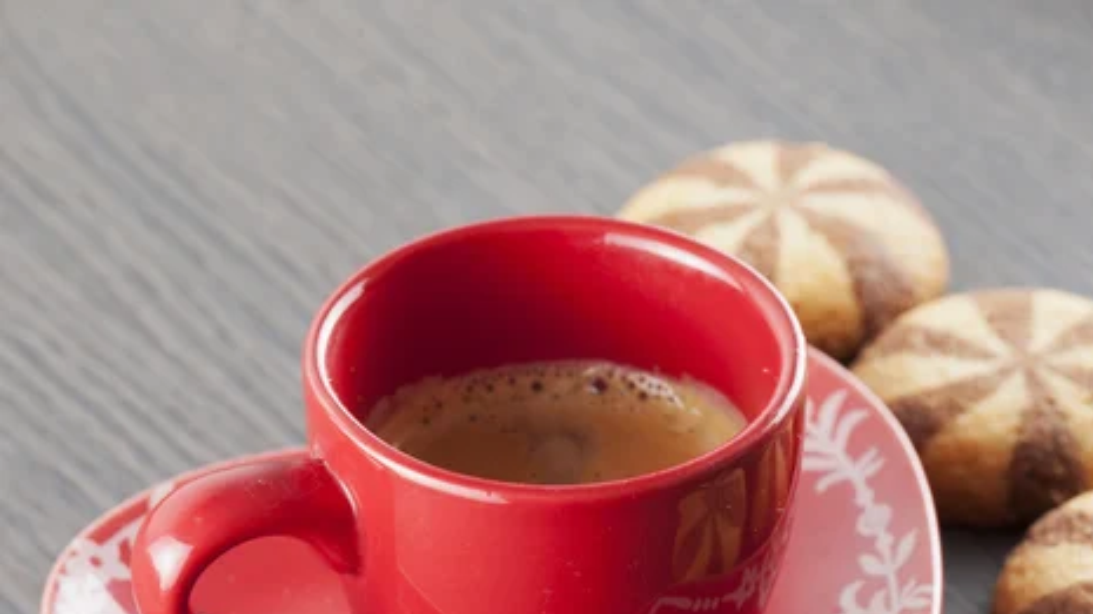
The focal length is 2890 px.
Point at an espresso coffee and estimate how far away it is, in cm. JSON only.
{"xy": [555, 422], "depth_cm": 40.1}
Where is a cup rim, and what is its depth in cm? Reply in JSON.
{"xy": [558, 492], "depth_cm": 35.1}
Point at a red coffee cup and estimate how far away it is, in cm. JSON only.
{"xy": [490, 551], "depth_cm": 35.6}
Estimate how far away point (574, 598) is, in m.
0.360
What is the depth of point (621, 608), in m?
0.363
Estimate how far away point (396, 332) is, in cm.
39.0
